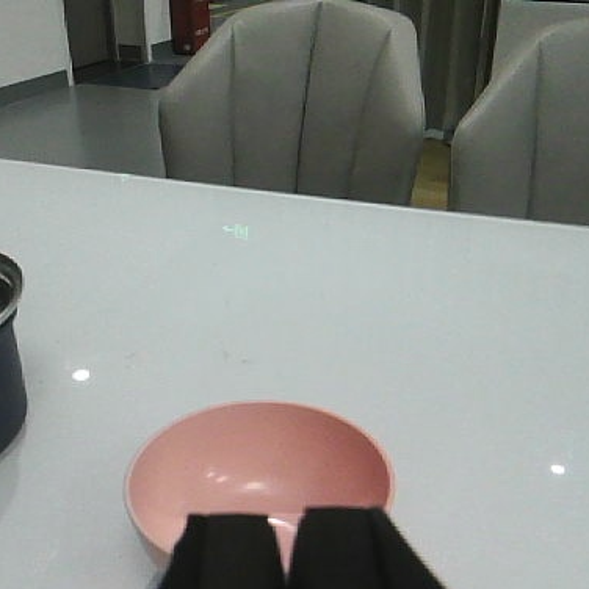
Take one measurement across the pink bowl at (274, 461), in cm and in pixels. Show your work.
Actual span ~ 13.3 cm
Edges: (127, 484), (392, 480)
Span in pixels = sqrt((392 - 127)**2 + (484 - 480)**2) = 265 px
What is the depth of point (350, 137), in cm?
132.3
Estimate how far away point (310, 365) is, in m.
0.59
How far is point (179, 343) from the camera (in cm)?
61.9
